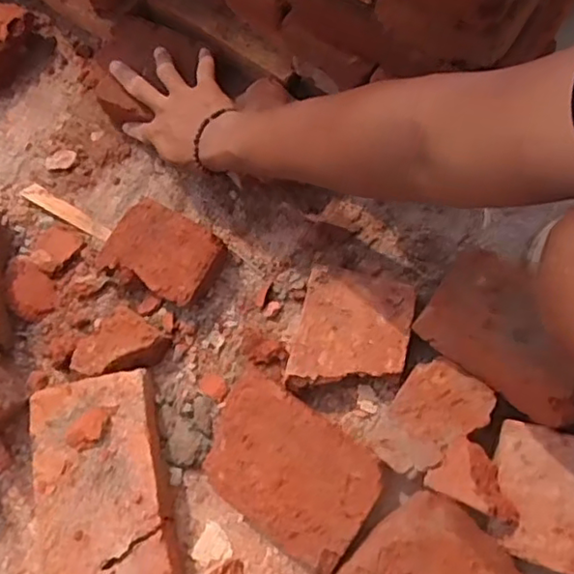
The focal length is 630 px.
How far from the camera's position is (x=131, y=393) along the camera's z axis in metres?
0.598

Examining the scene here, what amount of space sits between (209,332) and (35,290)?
7.11 inches

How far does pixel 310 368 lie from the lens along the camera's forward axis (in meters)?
0.588

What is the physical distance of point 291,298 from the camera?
63.6cm

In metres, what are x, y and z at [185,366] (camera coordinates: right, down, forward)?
(-0.099, 0.073, 0.641)

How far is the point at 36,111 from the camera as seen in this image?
707mm

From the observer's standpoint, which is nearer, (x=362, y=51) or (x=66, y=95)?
(x=362, y=51)

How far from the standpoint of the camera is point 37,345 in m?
0.653

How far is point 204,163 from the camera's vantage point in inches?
22.68

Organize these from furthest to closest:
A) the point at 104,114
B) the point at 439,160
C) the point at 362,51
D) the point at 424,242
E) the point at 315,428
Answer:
the point at 104,114 → the point at 424,242 → the point at 315,428 → the point at 362,51 → the point at 439,160

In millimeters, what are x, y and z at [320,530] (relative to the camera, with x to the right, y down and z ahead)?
(29, 197, 566)

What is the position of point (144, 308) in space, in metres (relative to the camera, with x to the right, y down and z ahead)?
(-0.141, 0.018, 0.643)

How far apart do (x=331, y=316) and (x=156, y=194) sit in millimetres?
239

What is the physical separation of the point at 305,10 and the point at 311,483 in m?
0.400

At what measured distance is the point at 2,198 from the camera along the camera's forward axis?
0.680m

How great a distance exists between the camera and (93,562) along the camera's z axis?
0.572 m

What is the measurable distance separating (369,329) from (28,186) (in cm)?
39.7

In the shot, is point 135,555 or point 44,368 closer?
point 135,555

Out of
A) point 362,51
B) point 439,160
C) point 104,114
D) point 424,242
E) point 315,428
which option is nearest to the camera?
point 439,160

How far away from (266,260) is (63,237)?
8.37 inches

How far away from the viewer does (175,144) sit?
1.951 ft

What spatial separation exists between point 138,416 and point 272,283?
0.569 feet
